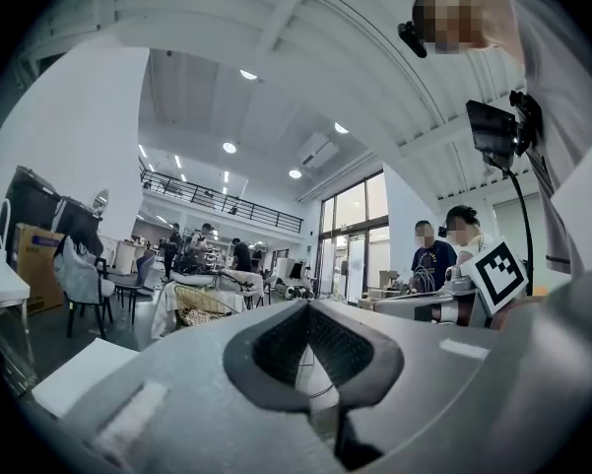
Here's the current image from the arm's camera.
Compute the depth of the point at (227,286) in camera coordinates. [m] approx. 1.215m
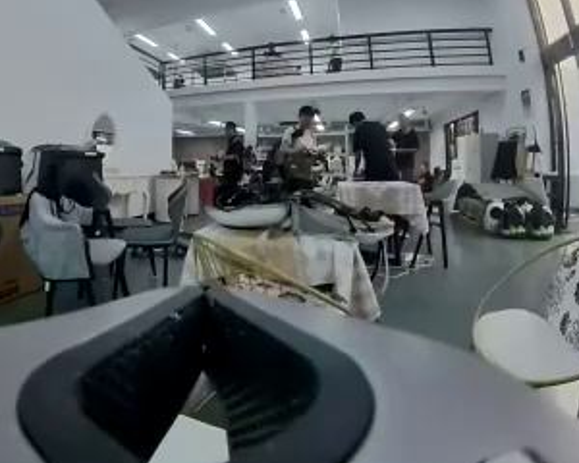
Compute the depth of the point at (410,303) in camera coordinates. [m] approx. 2.124m
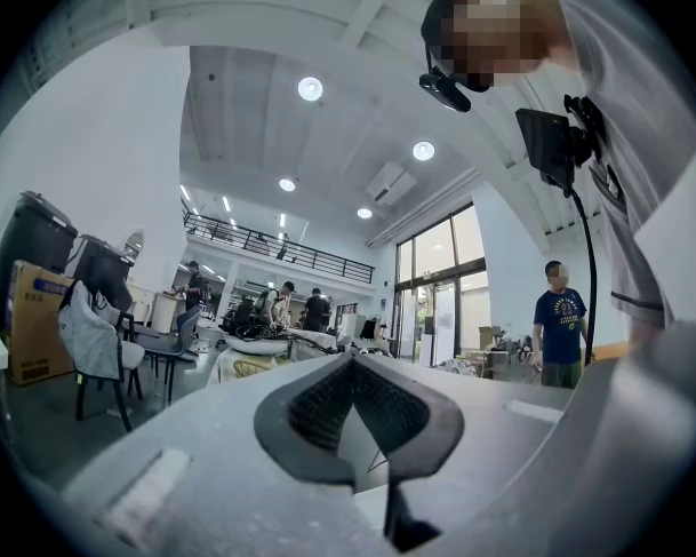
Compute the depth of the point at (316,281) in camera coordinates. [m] approx. 6.121m
